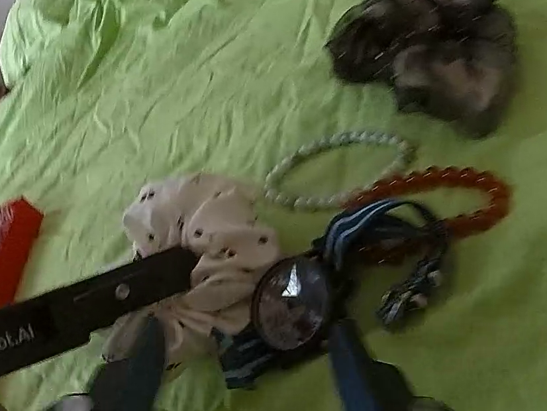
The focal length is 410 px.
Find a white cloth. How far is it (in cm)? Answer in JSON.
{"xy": [204, 214], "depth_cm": 16.4}
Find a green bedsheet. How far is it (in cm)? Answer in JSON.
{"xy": [174, 46], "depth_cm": 37.1}
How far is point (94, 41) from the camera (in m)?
0.491
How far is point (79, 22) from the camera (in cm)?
49.3
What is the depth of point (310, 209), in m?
0.185
